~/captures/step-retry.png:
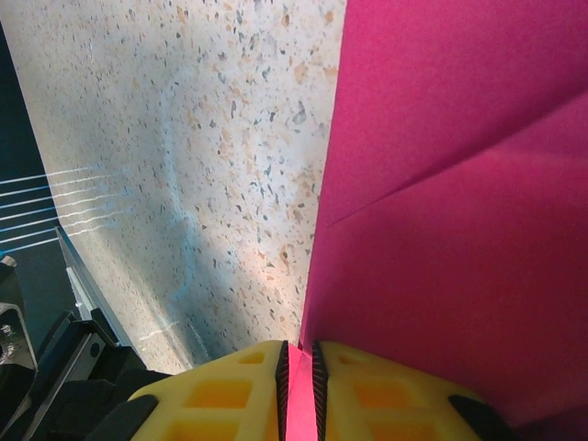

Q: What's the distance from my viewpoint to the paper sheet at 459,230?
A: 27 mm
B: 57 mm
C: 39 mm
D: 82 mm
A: B
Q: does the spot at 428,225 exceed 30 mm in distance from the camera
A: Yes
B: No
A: A
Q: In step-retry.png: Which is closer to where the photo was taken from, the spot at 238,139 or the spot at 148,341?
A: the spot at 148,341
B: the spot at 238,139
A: B
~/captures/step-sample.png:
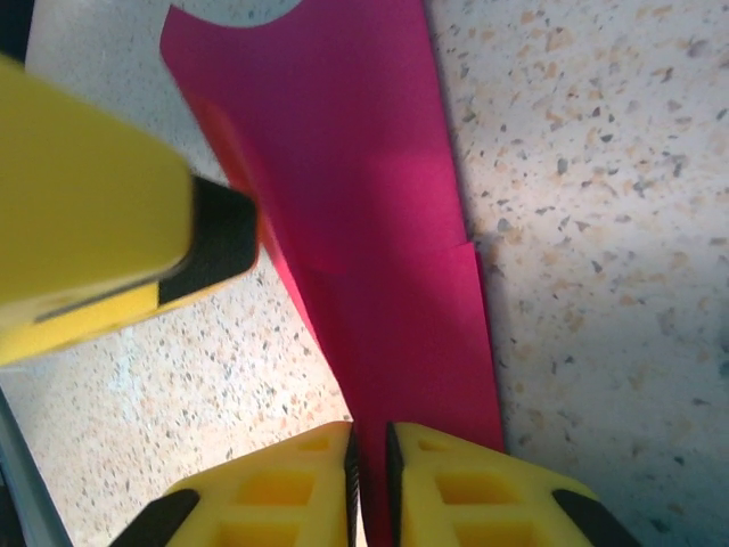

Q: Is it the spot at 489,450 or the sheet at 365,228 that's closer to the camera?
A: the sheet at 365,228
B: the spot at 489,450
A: B
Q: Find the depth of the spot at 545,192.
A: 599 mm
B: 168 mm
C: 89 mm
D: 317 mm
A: C
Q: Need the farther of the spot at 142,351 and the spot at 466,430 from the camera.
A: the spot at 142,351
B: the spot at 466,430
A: A
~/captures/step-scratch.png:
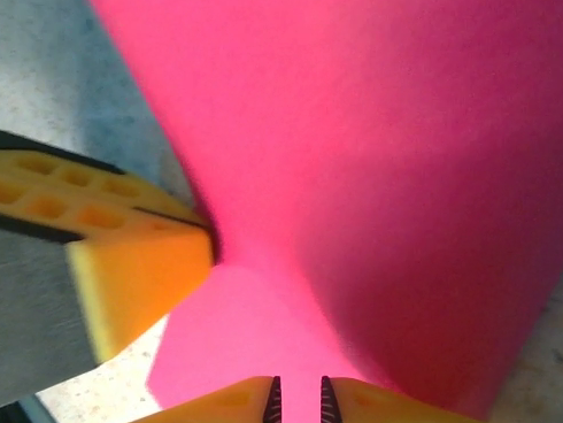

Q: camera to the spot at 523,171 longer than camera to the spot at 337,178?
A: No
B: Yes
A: A
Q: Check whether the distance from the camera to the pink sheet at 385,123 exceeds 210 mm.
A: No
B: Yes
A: A
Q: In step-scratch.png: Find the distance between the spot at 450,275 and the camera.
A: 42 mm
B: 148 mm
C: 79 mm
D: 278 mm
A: C
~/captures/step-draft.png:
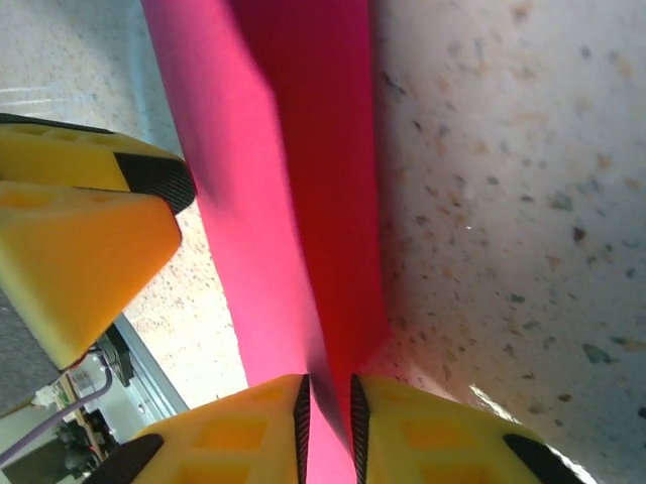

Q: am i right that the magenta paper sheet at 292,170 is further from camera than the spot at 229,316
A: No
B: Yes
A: A
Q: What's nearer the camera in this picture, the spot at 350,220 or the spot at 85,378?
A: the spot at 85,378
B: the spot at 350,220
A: B
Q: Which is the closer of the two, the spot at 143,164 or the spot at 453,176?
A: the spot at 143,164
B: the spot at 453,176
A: B
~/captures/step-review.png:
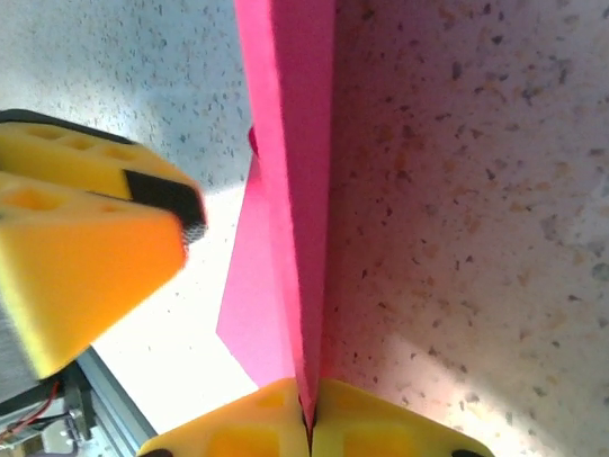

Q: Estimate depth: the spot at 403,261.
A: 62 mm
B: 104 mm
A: B
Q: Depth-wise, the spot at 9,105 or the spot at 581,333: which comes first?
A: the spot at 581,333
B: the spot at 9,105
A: A
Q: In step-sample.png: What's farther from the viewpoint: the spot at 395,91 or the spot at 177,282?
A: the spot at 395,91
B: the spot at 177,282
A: A
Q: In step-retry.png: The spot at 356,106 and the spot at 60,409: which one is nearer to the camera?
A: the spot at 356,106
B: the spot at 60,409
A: A
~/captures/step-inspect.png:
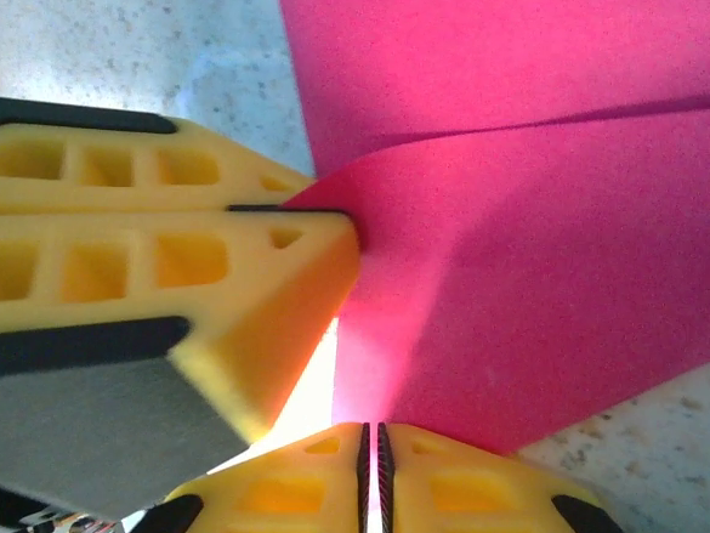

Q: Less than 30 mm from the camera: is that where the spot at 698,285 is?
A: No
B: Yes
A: A
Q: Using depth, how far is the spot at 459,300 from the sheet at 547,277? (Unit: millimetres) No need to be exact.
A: 16 mm
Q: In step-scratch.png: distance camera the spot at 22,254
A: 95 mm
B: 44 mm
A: A
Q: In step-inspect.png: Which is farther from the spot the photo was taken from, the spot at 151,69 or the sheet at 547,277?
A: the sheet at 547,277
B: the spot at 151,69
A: B
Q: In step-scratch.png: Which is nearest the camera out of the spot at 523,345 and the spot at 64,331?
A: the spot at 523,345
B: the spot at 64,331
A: A
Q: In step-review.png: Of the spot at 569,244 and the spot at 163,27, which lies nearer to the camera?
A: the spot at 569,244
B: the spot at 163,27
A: A
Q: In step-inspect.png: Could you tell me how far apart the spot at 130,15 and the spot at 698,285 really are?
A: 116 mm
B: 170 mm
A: B
